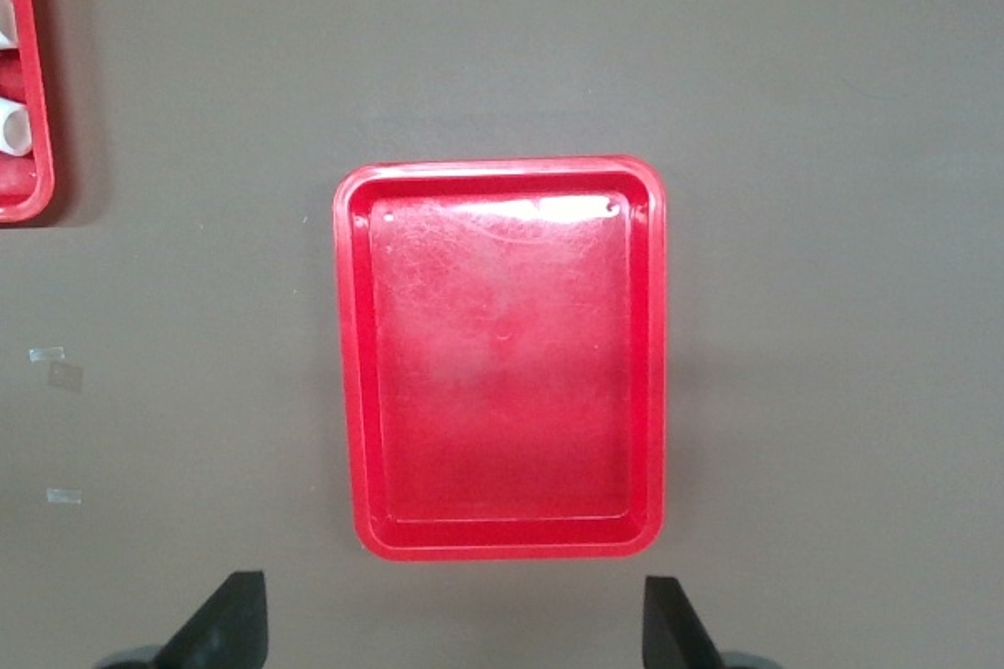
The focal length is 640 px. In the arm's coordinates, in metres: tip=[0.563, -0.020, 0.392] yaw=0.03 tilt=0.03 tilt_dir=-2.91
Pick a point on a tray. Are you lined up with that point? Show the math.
Tray: pixel (502, 283)
Spot straight below the gripper: (500, 369)
Offset right in the image ≈ 0.002 m
Offset up in the image ≈ 0.074 m
Image right, in the arm's axes = (cos(yaw), sin(yaw)) = (cos(0.03), sin(0.03)) = (1.000, 0.030)
Image up, in the arm's axes = (-sin(yaw), cos(yaw)) = (-0.030, 1.000)
Move = offset right × image right + offset up × image up = 0.002 × (1.000, 0.030) + 0.074 × (-0.030, 1.000) = (0.000, 0.074) m
Target = tip + move = (0.563, -0.020) + (0.000, 0.074) = (0.563, 0.054) m
Distance to move = √(0.000² + 0.074²) = 0.074 m
Lined up (within 0.02 m)? 0.074 ≥ 0.02, so no
